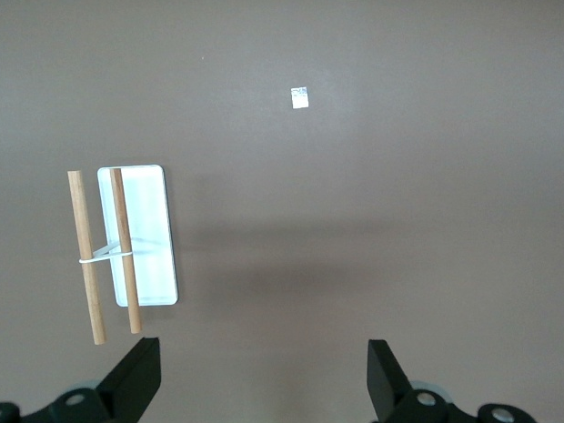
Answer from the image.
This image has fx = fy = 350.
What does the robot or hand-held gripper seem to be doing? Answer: It seems to be approaching an object on a plain surface with its jaws open, perhaps to pick it up.
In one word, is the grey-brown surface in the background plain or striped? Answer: Plain
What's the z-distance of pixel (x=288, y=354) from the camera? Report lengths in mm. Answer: 624 mm
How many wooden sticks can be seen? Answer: There are two wooden sticks.
